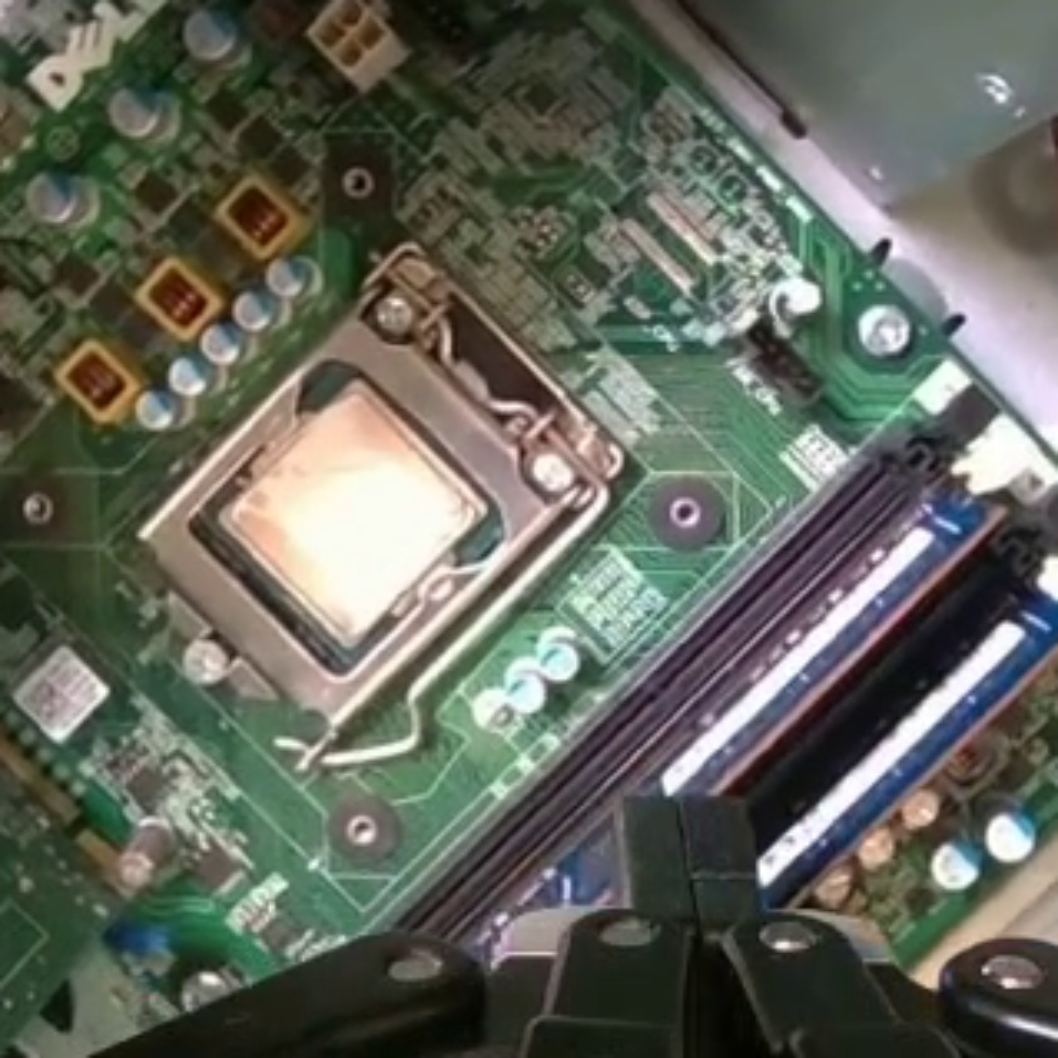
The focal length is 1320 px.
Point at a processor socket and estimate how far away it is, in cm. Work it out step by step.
Location: (419, 472)
Edges: (232, 649), (525, 356)
Span in the image = √((525 - 232)² + (649 - 356)²) = 414 px
Physical span ≈ 6.7 cm
Distance from the camera = focal length · physical span / span in the image = 1320 · 6.7 / 414 = 21.4 cm
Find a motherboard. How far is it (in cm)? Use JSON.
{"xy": [280, 432], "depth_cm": 20.9}
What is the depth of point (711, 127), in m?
0.210
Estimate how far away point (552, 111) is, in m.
0.210
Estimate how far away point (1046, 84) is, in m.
0.133
